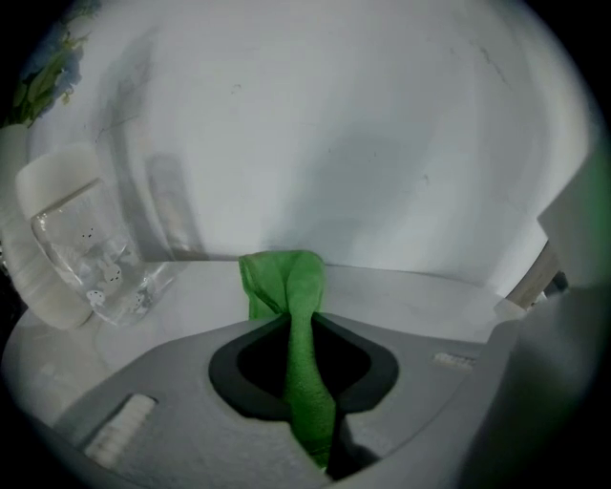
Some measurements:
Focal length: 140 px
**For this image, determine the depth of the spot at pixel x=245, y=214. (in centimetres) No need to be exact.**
14cm

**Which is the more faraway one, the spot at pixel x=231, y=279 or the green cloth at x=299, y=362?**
the spot at pixel x=231, y=279

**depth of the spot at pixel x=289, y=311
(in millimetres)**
103mm

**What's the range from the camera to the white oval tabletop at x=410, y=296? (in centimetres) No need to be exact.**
14cm

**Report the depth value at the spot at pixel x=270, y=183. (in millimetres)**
123mm

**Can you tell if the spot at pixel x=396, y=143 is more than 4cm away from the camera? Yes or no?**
yes

